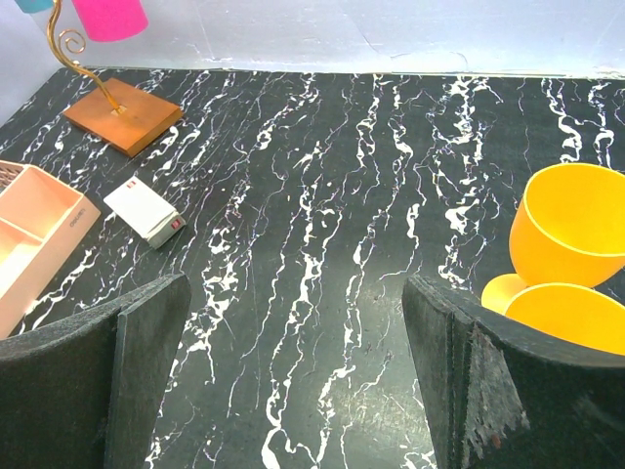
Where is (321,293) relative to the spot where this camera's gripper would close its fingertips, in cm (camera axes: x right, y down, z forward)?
(1.8, 4.7, 29.1)

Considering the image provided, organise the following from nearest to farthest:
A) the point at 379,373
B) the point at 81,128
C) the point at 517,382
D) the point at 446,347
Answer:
1. the point at 517,382
2. the point at 446,347
3. the point at 379,373
4. the point at 81,128

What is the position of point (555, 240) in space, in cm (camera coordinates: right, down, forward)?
(16.0, 0.2, 25.2)

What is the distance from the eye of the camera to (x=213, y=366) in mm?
412

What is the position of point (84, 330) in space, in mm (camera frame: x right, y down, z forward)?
(-51, 21, 85)

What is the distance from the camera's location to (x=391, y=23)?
617 millimetres

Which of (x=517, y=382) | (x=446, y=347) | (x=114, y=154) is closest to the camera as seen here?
(x=517, y=382)

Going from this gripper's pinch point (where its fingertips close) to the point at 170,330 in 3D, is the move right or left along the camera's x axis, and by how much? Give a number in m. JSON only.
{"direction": "left", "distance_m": 0.041}

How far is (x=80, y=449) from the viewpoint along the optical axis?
3.16 inches

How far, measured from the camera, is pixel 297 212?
1.681 feet

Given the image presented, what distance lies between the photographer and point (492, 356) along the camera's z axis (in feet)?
0.264

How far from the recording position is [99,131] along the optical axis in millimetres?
656

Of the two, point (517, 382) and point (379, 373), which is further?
point (379, 373)

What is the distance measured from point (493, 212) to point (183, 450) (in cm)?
43.0

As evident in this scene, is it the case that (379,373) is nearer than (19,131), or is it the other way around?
(379,373)

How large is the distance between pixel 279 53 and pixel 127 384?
712 millimetres

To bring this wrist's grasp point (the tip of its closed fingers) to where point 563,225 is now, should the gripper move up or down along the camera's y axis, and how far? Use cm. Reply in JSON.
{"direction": "up", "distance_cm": 2.8}

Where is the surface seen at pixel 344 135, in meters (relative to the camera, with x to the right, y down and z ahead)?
(0.047, -0.156, 0.581)

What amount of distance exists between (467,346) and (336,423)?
30.9 cm

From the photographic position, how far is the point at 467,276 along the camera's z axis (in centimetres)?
42.4

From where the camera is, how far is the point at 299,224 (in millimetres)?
501

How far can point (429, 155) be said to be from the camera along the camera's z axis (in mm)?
532

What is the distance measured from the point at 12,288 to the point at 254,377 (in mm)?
327

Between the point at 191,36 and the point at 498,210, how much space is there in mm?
637

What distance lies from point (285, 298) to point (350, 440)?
0.533ft

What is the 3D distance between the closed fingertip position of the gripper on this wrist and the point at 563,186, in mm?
258

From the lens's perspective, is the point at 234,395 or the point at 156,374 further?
the point at 234,395
